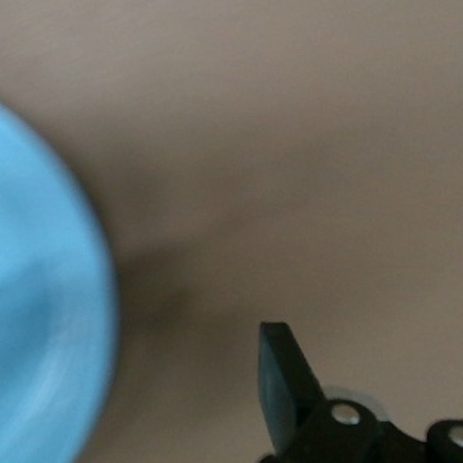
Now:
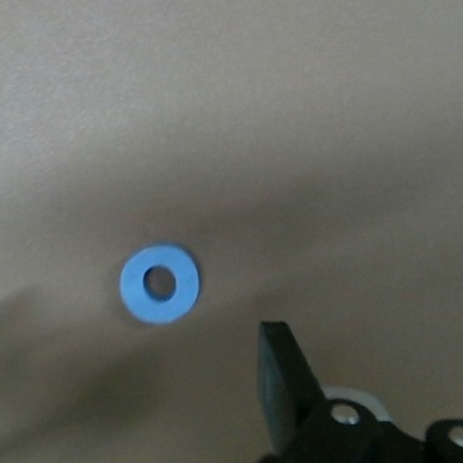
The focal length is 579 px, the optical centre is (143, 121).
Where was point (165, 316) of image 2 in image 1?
out of view
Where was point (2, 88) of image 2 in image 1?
out of view
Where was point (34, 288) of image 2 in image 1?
out of view
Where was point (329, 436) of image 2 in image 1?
on the gripper
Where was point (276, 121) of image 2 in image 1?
out of view
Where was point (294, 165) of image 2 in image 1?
out of view
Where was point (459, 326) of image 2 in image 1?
out of view
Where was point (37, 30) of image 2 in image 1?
out of view
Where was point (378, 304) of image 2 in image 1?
out of view
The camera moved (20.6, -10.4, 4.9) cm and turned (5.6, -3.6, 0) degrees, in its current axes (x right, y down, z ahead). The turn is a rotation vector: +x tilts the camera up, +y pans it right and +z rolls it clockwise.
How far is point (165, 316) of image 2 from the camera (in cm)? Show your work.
Match in image 1: out of view, so can't triangulate
Depth by eye ≈ 18.3 cm
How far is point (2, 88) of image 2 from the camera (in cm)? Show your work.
Match in image 1: out of view, so can't triangulate
Depth by eye ≈ 19.2 cm
